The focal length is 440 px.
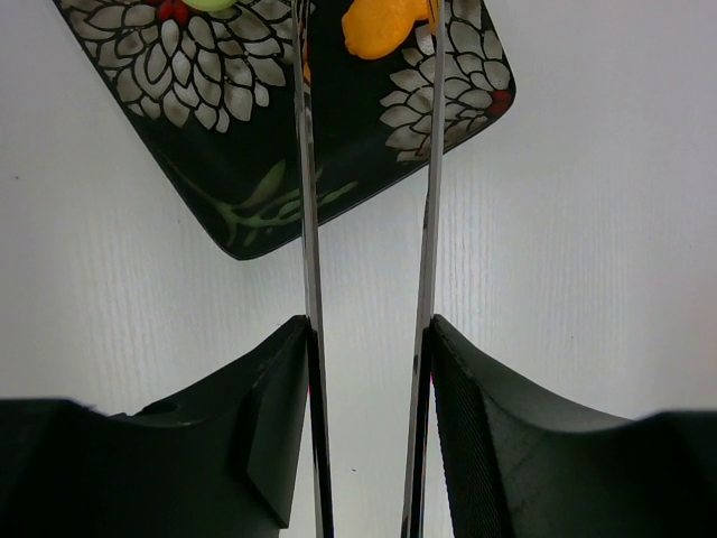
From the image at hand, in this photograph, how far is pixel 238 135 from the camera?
0.242 m

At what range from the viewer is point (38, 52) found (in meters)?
0.227

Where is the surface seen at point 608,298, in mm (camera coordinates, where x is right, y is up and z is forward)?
(176, -21, 312)

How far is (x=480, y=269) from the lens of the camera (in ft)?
0.957

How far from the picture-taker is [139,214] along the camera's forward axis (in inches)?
9.88

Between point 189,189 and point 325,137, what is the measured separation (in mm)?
80

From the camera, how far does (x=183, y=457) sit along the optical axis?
2.07 inches

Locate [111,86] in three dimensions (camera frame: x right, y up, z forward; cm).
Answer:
(-12.4, 9.0, 21.3)

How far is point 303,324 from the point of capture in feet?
0.448

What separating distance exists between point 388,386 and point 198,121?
20.1 cm

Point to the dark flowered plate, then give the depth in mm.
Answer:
[258,178], 246 mm

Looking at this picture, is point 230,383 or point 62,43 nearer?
point 230,383

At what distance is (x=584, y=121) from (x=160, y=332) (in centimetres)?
30.0

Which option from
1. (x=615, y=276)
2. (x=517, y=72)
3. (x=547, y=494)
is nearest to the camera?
(x=547, y=494)

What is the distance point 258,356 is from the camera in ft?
0.348

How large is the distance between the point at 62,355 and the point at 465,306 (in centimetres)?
25.4

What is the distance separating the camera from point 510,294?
0.299m

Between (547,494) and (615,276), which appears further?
(615,276)
